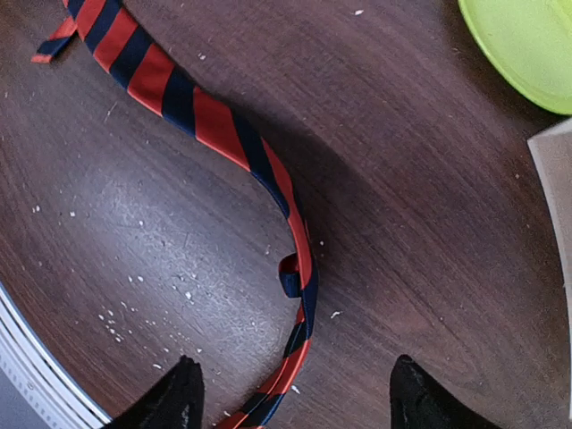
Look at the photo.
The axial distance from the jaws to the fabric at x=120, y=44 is 15.7 centimetres.
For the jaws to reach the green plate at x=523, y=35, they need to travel 17.8 centimetres right, 14.9 centimetres up and 13.8 centimetres forward.
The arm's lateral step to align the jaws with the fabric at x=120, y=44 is 13.3 centimetres left.
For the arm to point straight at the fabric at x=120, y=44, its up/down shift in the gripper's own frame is 13.2 centimetres up.
